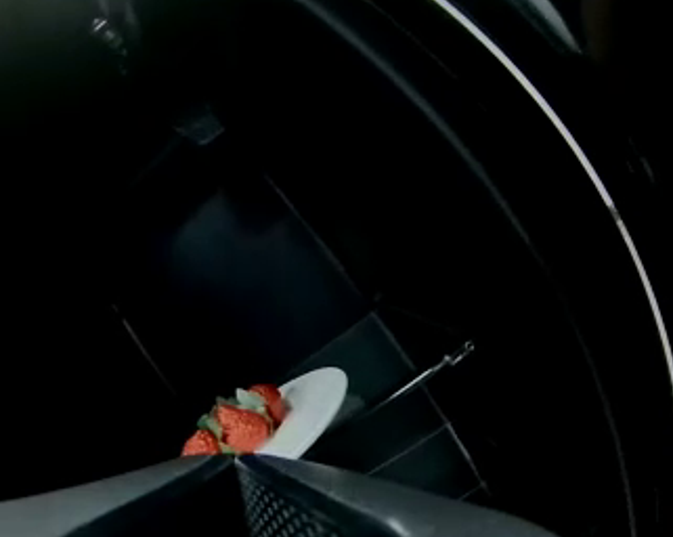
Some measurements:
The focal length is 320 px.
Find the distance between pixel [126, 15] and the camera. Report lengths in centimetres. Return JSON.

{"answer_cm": 13.5}

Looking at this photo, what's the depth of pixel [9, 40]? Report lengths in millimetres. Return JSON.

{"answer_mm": 111}

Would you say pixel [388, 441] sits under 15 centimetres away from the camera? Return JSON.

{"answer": false}

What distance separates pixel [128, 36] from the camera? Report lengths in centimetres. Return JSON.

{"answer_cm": 14.8}

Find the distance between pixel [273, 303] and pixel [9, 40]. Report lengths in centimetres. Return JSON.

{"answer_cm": 36.0}

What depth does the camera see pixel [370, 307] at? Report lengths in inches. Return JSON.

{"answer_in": 15.4}

